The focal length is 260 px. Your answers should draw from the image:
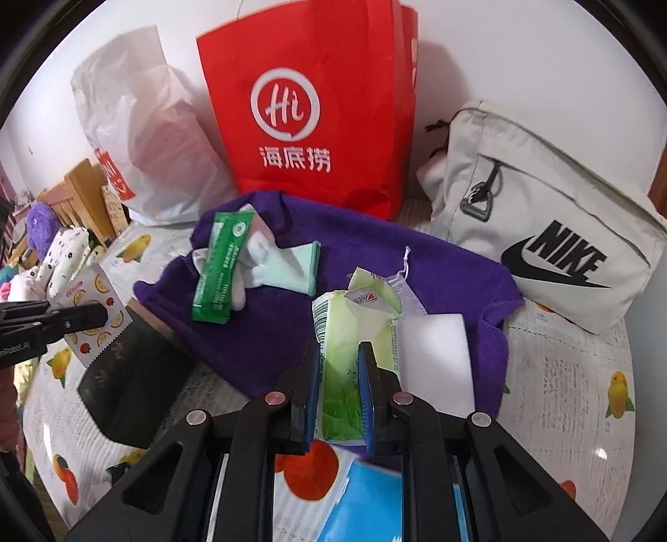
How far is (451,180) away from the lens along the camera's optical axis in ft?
0.798

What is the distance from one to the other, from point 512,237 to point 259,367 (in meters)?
0.267

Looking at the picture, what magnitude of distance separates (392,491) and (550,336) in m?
0.235

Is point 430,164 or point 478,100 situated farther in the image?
point 430,164

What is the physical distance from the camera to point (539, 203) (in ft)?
0.587

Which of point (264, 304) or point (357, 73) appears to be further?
point (264, 304)

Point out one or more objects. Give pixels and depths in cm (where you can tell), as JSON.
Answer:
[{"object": "pale grey bag", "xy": [542, 217], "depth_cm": 18.1}, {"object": "purple towel", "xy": [438, 267], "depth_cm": 25.3}, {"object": "white sponge block", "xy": [434, 363], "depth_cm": 16.2}, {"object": "thin flat packet", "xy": [94, 296]}]

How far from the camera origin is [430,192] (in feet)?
0.909

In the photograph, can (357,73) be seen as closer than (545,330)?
Yes

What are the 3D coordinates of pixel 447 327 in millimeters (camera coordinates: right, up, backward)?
(80, -32, -174)

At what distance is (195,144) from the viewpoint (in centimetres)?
28.3

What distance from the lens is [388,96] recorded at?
0.178 m

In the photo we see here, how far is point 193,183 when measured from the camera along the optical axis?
11.99 inches

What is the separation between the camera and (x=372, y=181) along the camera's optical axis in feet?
0.832

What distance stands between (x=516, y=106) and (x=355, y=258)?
309 millimetres

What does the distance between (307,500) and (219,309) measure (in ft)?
0.622

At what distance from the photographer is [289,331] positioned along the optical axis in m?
0.230

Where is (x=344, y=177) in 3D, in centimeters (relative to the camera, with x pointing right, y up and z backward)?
(0.7, 11.5, -26.2)
